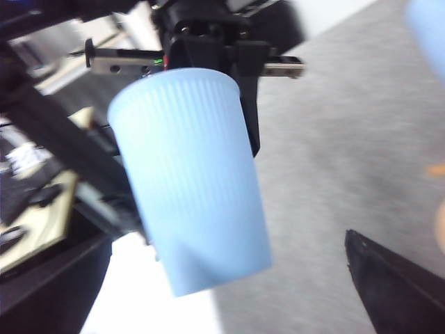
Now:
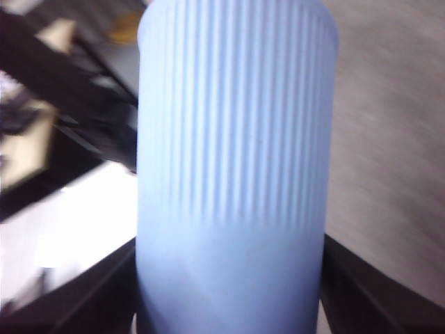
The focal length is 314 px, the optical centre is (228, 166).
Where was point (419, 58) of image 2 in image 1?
[401, 150]
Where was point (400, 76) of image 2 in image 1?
[386, 165]
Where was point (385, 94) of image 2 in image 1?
[374, 179]
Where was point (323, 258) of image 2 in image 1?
on the gripper
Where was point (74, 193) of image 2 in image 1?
hidden
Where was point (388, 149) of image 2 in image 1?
[379, 227]
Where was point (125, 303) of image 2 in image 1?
on the gripper
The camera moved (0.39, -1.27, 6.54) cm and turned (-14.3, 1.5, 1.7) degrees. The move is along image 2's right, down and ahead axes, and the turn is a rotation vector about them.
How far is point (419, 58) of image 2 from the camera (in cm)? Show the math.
In image 1: (401, 150)
Lens distortion: small
Corrected for the turn = (401, 150) rotated by (14.3, -1.5, -1.7) degrees = (396, 64)
Shift in x = 396 - 419 = -23 px
Pixels from centre = 396 - 228 = 168 px
Depth = (focal length * move right - pixels from centre * move ahead) / shift = (314 * 0.39 - 168 * 6.54) / (-23) = (122.46 - 1098.72) / (-23) = -976.26 / (-23) = 42.4 cm
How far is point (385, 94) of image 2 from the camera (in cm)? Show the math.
In image 1: (374, 179)
Lens distortion: small
Corrected for the turn = (374, 179) rotated by (14.3, -1.5, -1.7) degrees = (366, 96)
Shift in x = 366 - 385 = -19 px
Pixels from centre = 366 - 228 = 138 px
Depth = (focal length * move right - pixels from centre * move ahead) / shift = (314 * 0.39 - 138 * 6.54) / (-19) = (122.46 - 902.52) / (-19) = -780.06 / (-19) = 41.1 cm
